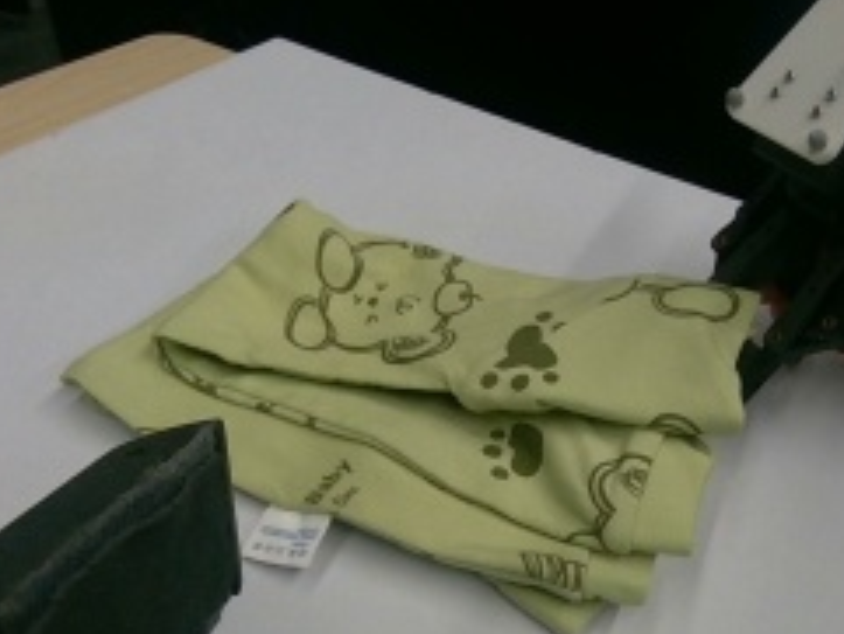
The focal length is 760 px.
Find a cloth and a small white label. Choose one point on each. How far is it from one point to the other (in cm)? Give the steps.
Cloth: pixel (467, 404), depth ≈ 28.8 cm
Small white label: pixel (288, 534), depth ≈ 25.4 cm
Offset across the image ≈ 7.1 cm
Depth offset = 28.8 - 25.4 = 3.4 cm
Distance = √(offset across the image² + depth offset²) = √(7.1² + 3.4²) = 7.9 cm
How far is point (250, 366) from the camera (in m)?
0.293
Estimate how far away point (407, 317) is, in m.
0.325
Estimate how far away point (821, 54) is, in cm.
25.6
